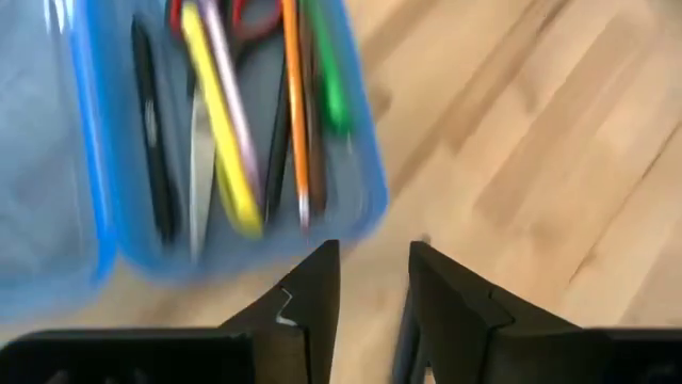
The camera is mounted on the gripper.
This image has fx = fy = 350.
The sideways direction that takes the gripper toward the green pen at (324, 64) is left.
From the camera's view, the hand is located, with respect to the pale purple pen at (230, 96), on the right.
